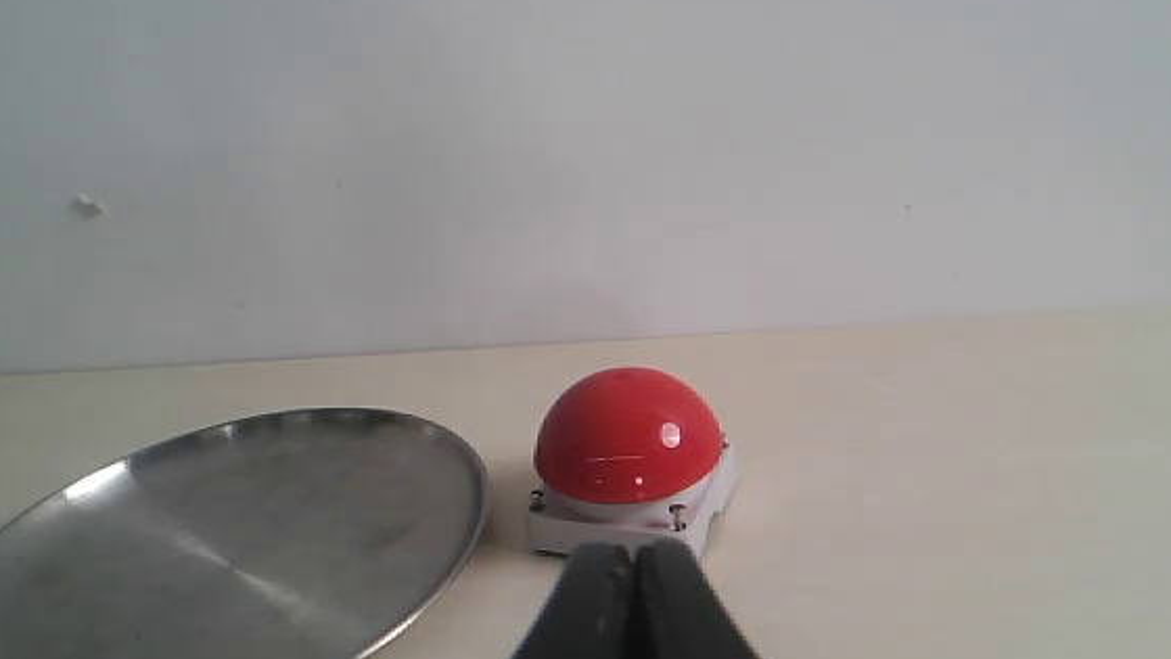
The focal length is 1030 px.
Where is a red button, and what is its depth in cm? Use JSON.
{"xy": [626, 436], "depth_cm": 46.5}
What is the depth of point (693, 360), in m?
0.672
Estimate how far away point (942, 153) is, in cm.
63.5
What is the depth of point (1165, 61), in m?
0.597
